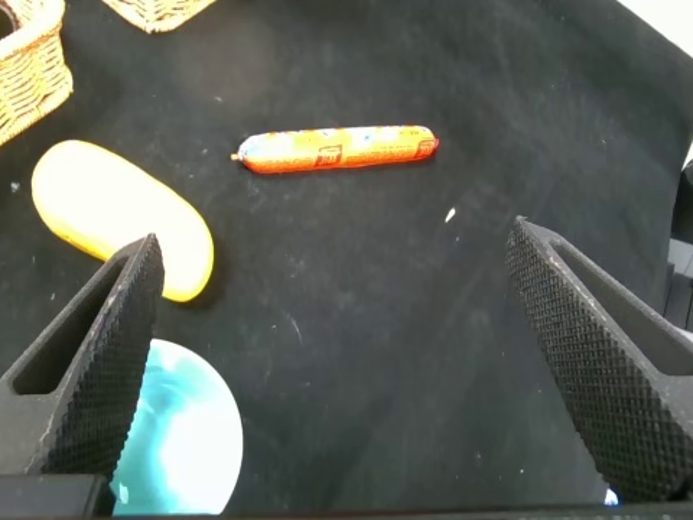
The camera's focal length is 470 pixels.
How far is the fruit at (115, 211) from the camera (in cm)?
26.2
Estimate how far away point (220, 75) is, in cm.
37.0
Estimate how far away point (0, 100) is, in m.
0.28
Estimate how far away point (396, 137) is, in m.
0.37
